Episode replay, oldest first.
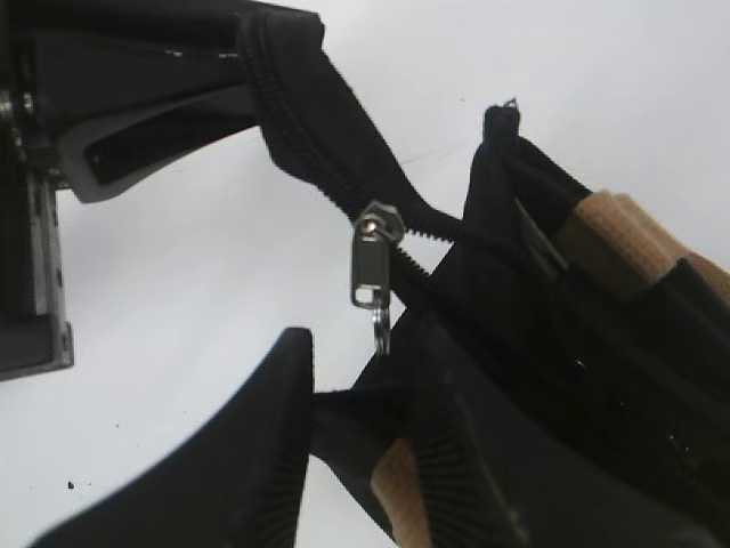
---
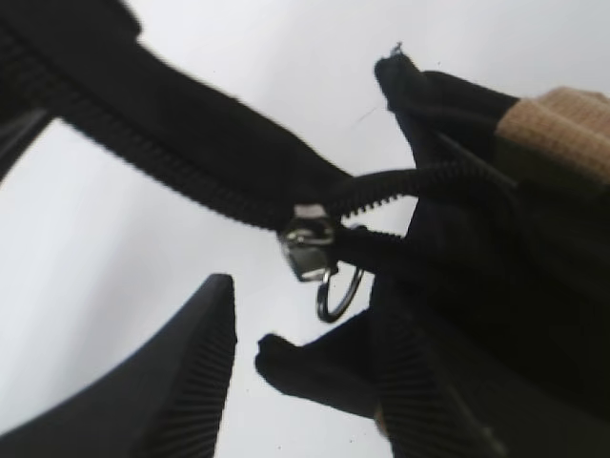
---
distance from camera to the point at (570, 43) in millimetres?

276

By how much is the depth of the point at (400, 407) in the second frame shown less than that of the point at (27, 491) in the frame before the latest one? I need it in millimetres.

243

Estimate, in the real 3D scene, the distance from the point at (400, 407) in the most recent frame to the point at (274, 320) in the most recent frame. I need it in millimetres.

236

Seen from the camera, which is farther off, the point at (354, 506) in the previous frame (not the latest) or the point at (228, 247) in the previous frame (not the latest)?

point at (228, 247) in the previous frame (not the latest)

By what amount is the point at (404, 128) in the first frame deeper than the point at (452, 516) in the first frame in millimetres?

278

